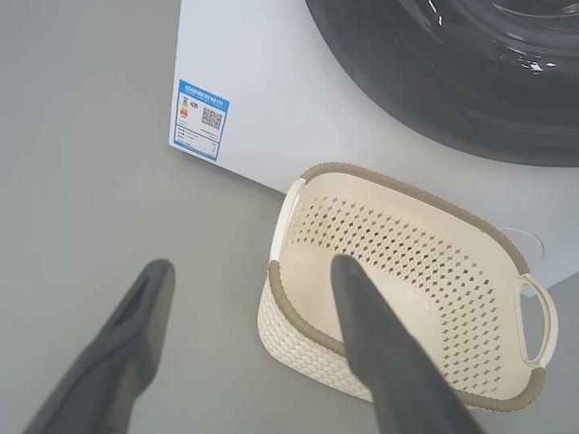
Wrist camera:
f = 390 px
Output the position of the small blue label relative to the camera: x, y, z in m, axes x right, y down, z forward.
(-0.073, -0.105, 0.463)
